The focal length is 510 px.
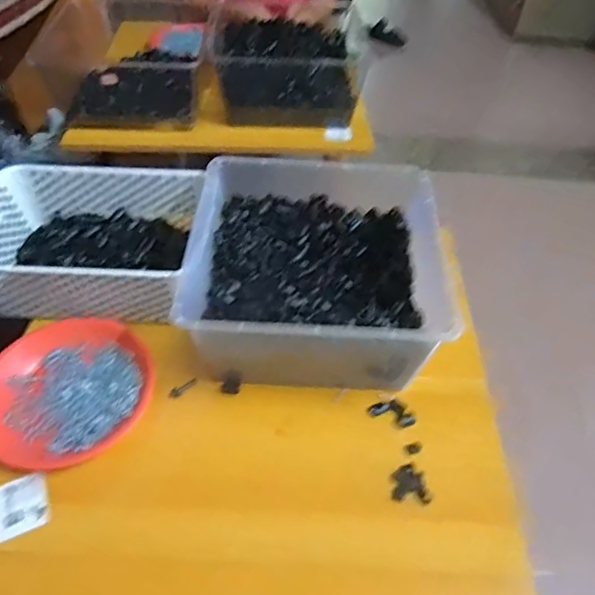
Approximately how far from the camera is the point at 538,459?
116.8 cm

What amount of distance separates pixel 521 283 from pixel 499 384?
26.1cm

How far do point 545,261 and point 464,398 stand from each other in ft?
2.745

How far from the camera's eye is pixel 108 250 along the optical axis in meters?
0.717

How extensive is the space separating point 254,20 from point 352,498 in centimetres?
99.5

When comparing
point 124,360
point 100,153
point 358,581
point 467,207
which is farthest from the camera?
point 467,207

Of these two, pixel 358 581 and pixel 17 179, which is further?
pixel 17 179

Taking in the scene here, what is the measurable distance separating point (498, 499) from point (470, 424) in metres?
0.088

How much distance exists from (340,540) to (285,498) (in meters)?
0.074

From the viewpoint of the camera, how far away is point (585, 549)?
1.019 metres

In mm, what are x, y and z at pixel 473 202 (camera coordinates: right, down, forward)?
(516, -277, 1486)

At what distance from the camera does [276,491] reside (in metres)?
0.574

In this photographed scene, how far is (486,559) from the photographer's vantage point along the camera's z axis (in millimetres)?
500

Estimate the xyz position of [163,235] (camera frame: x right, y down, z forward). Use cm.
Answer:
(-19.5, -9.0, 74.0)

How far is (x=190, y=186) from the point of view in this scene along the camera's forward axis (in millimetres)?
735

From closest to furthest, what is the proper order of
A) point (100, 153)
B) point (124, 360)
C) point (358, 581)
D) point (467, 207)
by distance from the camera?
point (358, 581), point (124, 360), point (100, 153), point (467, 207)

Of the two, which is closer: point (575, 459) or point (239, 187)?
point (239, 187)

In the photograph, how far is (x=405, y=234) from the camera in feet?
2.332

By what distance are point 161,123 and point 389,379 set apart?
0.699 meters

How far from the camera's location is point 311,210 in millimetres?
728

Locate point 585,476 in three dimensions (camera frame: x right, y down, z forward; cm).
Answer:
(61.2, 38.0, 107.5)

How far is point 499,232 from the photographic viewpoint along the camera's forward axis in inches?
54.76

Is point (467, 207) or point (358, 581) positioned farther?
point (467, 207)
